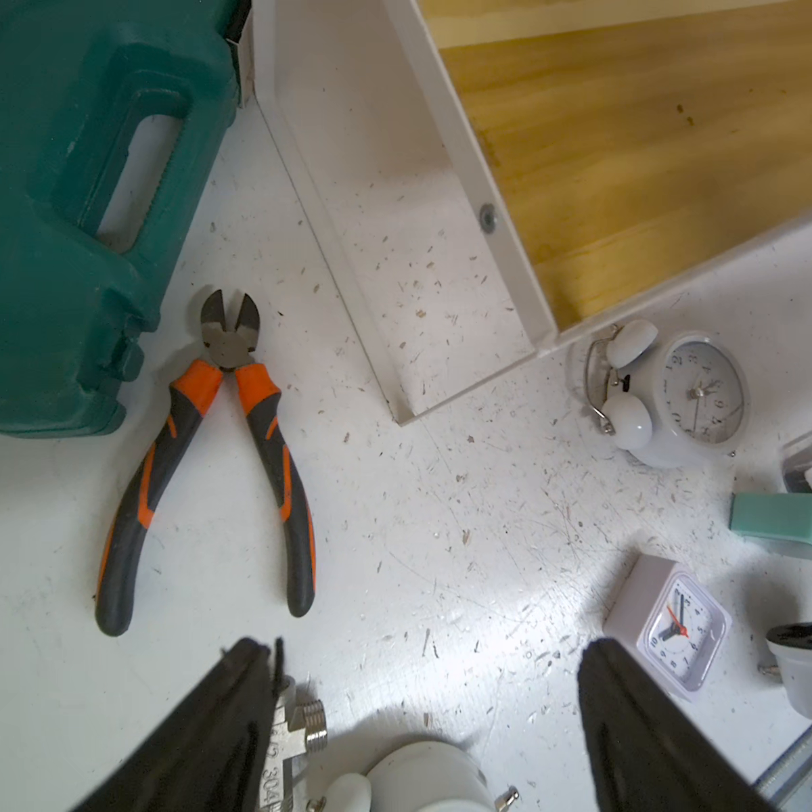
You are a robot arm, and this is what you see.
Input: how far in front of the tool tip is the pliers at 230,345, along the approach
[metres]
Output: 0.154 meters
Input: How far apart sideways are the gripper tips and the pliers at 230,345, and in what direction, in metres?
Output: 0.100 meters left
Input: In the gripper's frame of reference, is the pliers at 230,345 up or down from the jaws' axis, and how much, in metres?
Output: 0.010 meters up
